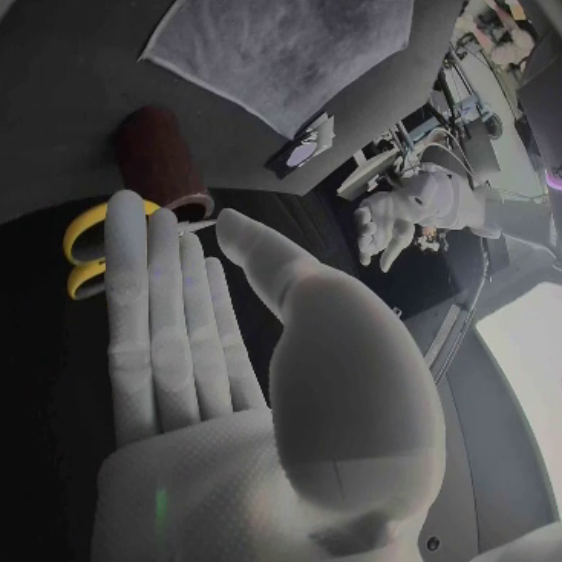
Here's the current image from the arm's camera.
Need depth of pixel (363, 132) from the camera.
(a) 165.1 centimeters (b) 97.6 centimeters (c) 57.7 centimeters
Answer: c
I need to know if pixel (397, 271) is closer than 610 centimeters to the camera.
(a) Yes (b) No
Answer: a
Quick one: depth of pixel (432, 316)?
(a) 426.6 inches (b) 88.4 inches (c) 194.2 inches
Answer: b
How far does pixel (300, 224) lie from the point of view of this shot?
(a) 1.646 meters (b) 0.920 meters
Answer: a
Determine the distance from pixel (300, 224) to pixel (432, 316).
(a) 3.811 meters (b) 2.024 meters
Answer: b
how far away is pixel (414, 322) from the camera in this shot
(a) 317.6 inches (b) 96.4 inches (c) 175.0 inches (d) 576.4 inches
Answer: b
